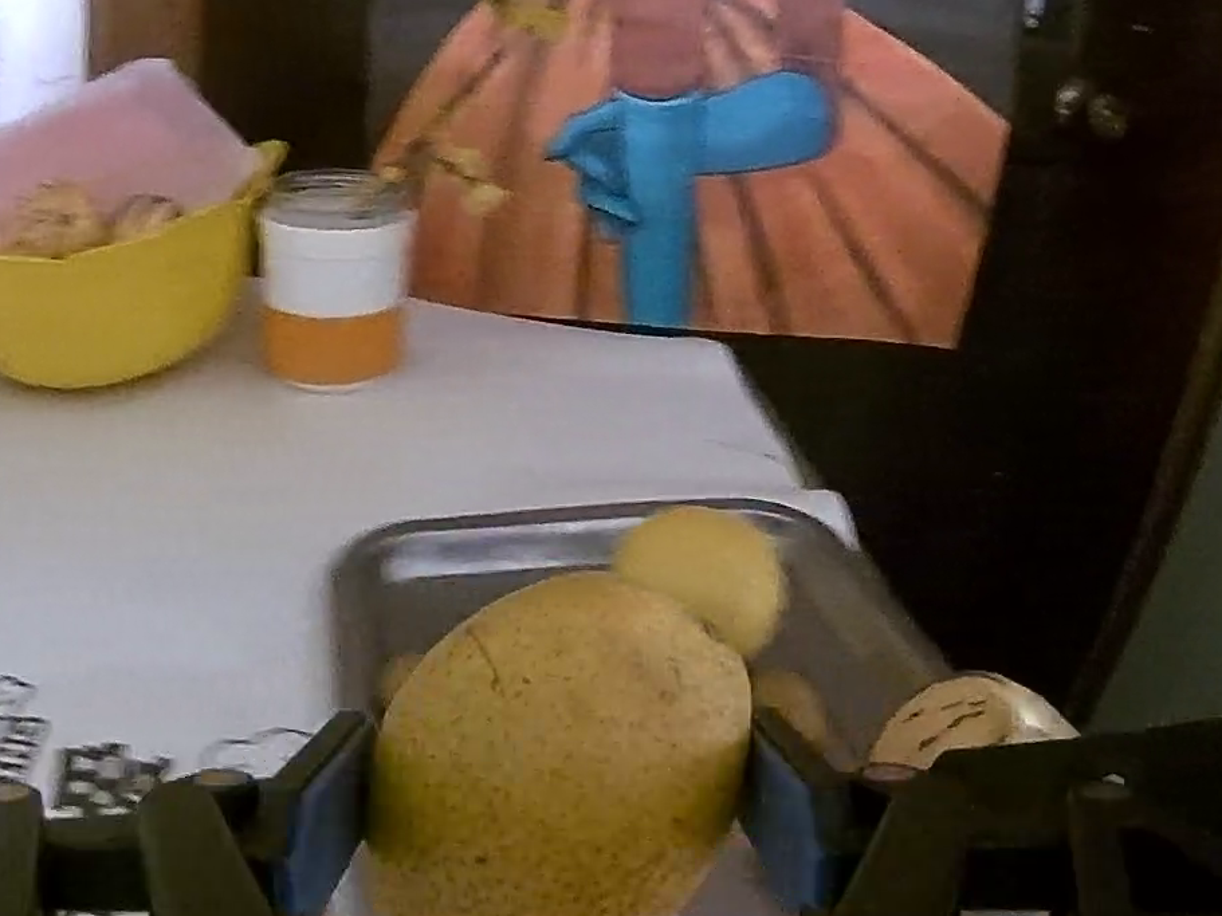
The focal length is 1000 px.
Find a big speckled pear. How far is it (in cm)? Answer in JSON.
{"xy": [556, 797], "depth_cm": 11.9}
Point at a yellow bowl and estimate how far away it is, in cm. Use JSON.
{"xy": [81, 310], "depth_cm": 44.1}
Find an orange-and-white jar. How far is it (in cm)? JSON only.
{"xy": [333, 286], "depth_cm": 49.2}
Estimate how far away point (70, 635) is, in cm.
32.8
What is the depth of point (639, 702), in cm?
12.5
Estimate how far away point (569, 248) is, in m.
0.871
